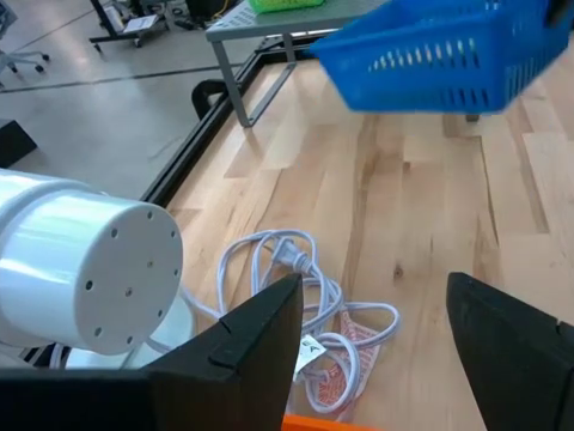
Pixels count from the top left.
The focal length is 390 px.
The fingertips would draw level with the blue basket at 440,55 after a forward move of 129 mm.
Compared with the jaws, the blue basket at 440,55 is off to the right.
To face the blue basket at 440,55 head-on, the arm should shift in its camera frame up.
